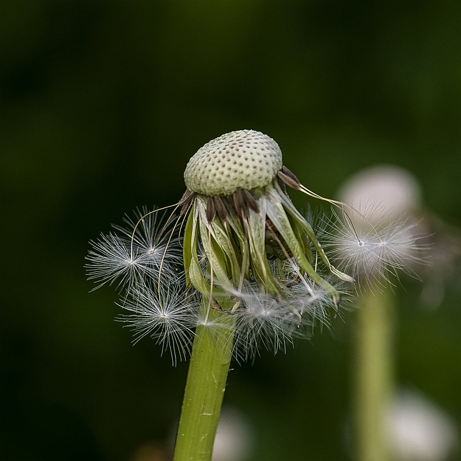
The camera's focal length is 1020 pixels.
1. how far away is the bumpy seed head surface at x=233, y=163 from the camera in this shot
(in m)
0.110 meters.
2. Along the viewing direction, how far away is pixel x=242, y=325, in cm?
11.6 centimeters.
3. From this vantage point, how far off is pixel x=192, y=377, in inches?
4.3 inches.
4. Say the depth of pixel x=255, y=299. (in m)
0.113 meters.
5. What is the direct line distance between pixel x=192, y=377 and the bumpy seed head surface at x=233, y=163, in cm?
2.3 centimeters.
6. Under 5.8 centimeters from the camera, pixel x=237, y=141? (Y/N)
N.
